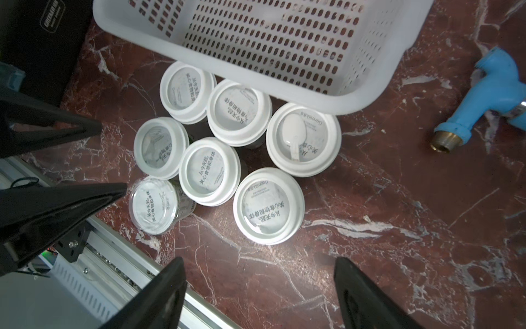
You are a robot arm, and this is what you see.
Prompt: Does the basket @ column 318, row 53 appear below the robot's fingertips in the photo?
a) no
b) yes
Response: a

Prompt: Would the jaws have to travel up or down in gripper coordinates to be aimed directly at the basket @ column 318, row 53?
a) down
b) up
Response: b

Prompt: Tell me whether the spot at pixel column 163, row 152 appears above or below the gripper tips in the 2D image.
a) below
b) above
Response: b

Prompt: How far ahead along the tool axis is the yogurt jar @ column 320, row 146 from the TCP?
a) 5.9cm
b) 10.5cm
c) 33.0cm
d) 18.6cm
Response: b

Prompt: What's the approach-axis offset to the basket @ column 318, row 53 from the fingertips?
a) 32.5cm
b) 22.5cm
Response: b

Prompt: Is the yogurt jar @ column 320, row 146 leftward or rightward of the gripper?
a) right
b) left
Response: a

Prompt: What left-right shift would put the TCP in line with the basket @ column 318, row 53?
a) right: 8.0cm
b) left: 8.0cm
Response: a

